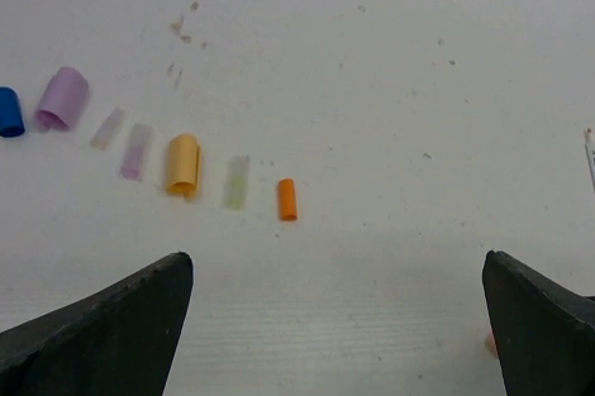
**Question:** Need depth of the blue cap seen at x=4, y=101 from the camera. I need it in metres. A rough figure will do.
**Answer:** 0.32 metres

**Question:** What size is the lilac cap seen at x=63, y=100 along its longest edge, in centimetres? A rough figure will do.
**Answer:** 4 centimetres

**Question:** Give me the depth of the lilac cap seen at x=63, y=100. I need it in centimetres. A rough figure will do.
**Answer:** 33 centimetres

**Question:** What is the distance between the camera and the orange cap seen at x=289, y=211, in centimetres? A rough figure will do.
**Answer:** 36 centimetres

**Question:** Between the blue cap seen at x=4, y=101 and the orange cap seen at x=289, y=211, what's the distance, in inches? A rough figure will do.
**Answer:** 8 inches

